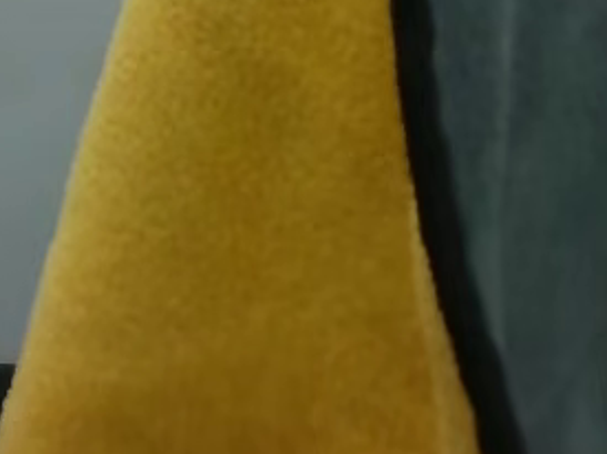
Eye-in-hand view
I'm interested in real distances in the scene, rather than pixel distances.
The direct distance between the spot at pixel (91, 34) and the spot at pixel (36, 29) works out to 0.03 m.
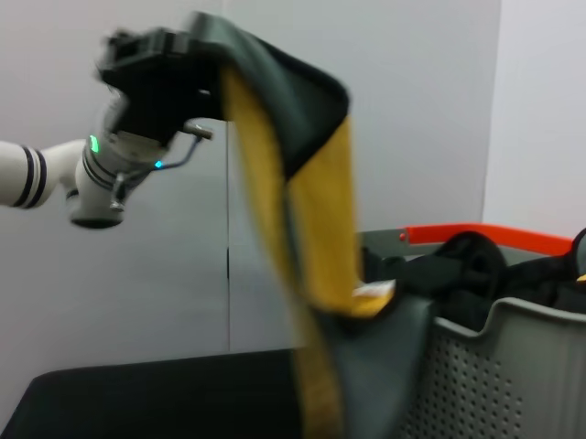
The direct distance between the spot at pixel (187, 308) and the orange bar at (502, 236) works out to 0.44 m.
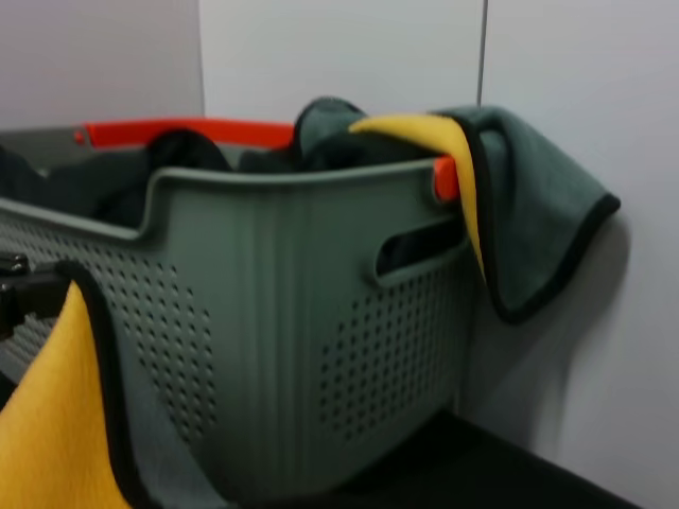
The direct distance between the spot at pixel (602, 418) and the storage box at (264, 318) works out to 0.25 m.
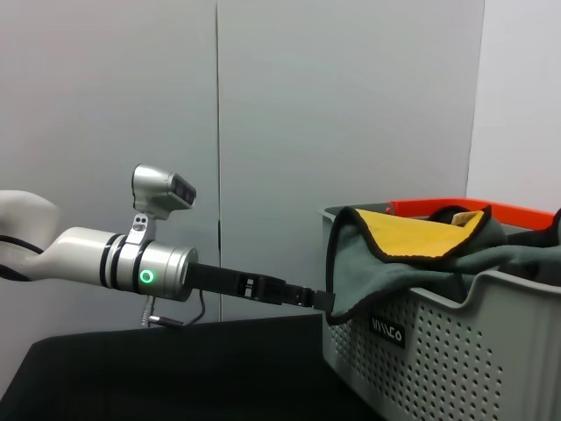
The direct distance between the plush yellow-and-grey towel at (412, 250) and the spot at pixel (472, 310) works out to 0.10 m.
